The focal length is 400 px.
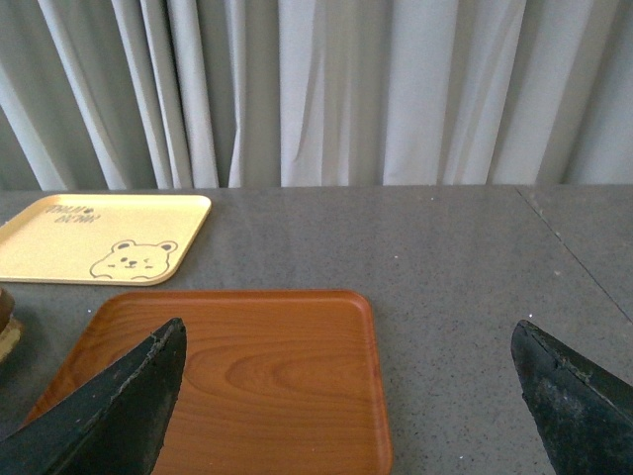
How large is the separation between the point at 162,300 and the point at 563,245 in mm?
534

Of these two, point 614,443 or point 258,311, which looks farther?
point 258,311

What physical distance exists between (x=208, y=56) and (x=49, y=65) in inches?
10.42

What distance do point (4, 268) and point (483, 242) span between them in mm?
656

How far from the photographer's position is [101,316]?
43.6cm

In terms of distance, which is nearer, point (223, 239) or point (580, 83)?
point (223, 239)

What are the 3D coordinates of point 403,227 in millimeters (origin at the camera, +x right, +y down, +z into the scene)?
(129, -22, 591)

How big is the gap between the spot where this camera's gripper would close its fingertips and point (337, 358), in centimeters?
30.0

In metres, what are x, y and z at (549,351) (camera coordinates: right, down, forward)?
(0.050, 0.024, 0.085)

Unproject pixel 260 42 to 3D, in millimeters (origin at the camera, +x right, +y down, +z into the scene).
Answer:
(-84, -298, 584)

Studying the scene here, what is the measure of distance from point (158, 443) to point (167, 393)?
0.011 metres

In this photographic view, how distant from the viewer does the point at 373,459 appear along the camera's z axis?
305mm

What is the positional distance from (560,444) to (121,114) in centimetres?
74.4

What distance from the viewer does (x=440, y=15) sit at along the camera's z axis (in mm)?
526

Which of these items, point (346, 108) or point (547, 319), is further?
point (346, 108)

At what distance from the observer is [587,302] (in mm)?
449

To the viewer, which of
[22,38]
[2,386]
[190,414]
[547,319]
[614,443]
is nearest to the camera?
[614,443]

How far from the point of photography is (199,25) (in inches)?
22.39

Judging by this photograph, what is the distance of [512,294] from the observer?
46.2cm

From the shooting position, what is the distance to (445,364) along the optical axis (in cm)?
38.2

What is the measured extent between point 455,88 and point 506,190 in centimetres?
20.8

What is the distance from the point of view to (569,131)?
66.1 cm

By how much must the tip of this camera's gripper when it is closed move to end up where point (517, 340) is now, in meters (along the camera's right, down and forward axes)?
(0.042, 0.002, -0.003)

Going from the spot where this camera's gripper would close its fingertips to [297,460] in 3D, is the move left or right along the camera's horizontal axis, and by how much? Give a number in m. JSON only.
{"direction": "left", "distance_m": 0.023}

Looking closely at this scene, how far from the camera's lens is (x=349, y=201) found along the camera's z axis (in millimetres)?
660

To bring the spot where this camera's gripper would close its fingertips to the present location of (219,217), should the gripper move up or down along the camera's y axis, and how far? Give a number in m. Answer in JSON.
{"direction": "up", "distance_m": 0.062}

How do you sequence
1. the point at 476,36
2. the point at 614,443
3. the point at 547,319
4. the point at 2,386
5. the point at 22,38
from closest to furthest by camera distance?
the point at 614,443 < the point at 2,386 < the point at 547,319 < the point at 476,36 < the point at 22,38
